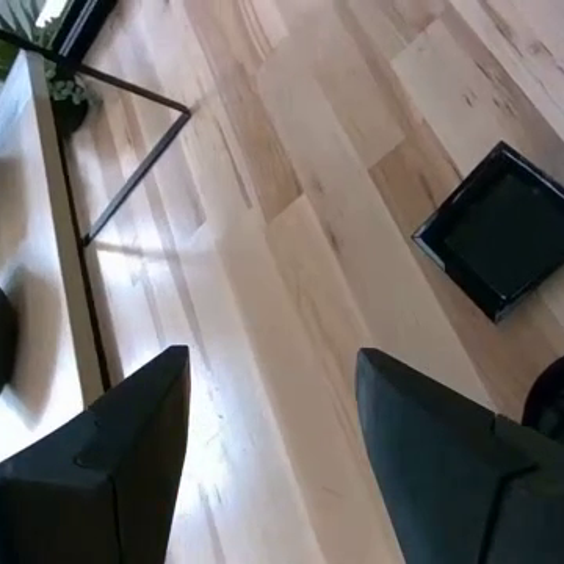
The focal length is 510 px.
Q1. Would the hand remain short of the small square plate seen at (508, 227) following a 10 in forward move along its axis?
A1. No.

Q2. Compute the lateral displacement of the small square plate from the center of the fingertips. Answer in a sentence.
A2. The off-center distance of the small square plate from the gripper centerline is 4.9 in right.

